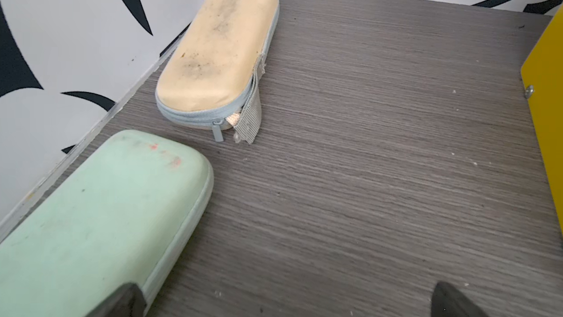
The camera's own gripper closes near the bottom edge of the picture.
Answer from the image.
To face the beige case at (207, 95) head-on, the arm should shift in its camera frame up.
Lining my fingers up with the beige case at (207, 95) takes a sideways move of 50 mm left.
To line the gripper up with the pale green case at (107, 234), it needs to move 82 mm left.
